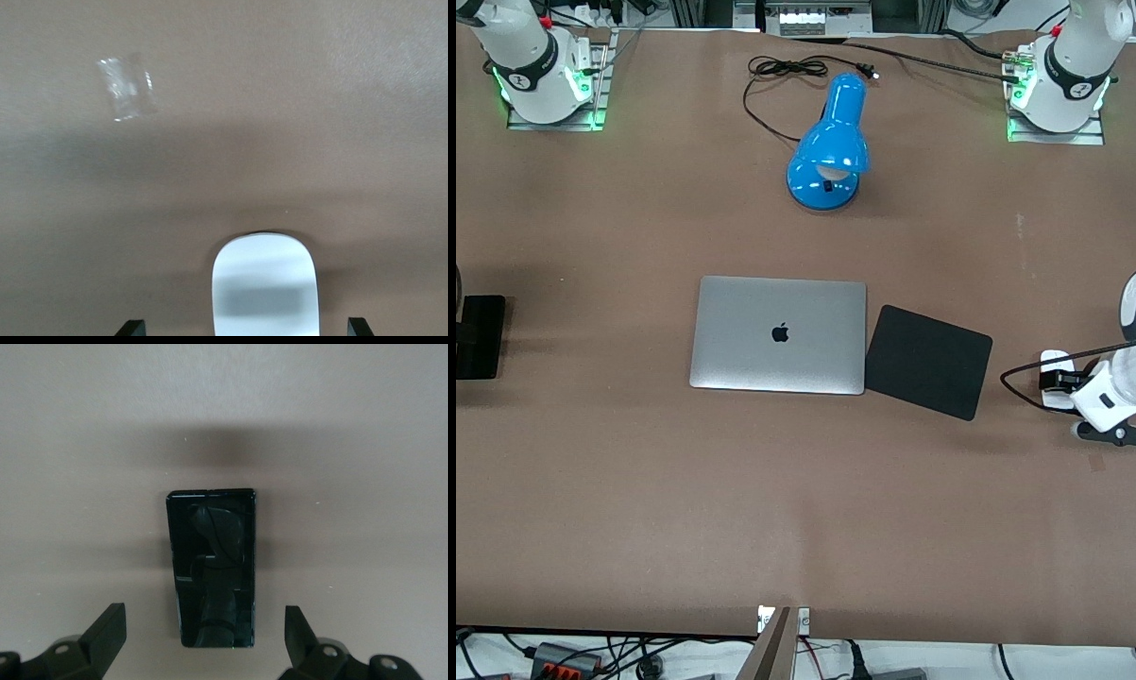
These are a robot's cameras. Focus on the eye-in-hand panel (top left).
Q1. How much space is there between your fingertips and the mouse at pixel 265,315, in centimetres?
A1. 2.8 centimetres.

